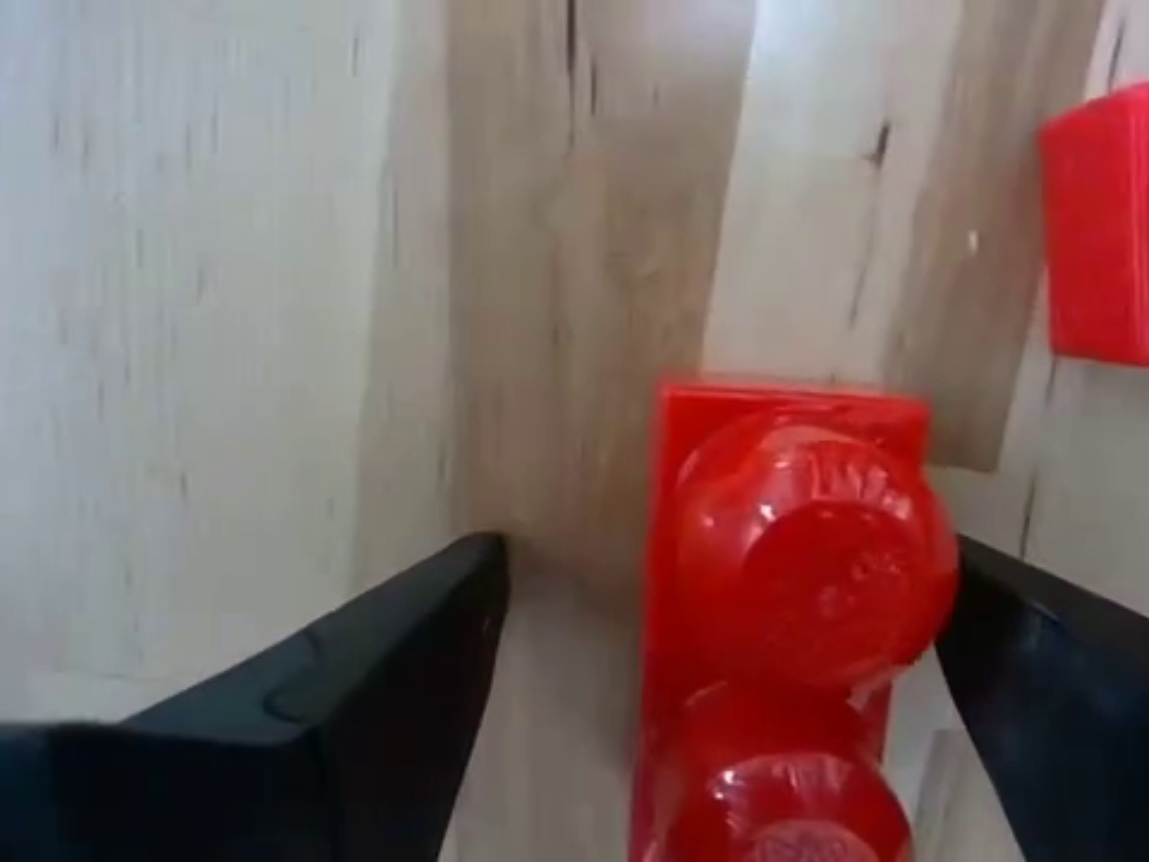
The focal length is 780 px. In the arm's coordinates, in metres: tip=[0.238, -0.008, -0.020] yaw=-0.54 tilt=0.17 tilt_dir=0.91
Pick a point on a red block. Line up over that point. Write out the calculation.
Red block: at (798, 597)
Where the gripper would land: (723, 572)
Gap right in the image ≈ 0.004 m
Gap up in the image ≈ 0.011 m, ignoring height (the point only appears below the landing spot because of the viewpoint)
Image right, in the arm's axes = (cos(yaw), sin(yaw)) = (cos(-0.54), sin(-0.54)) = (0.858, -0.514)
Image up, in the arm's axes = (-sin(yaw), cos(yaw)) = (0.514, 0.858)
Move = gap right × image right + gap up × image up = 0.004 × (0.858, -0.514) + 0.011 × (0.514, 0.858) = (0.009, 0.007) m
New position = tip + move = (0.238, -0.008) + (0.009, 0.007) = (0.247, -0.001) m
Length of the move = √(0.009² + 0.007²) = 0.011 m
Already lined up (within 0.02 m)? 0.011 < 0.02, so yes
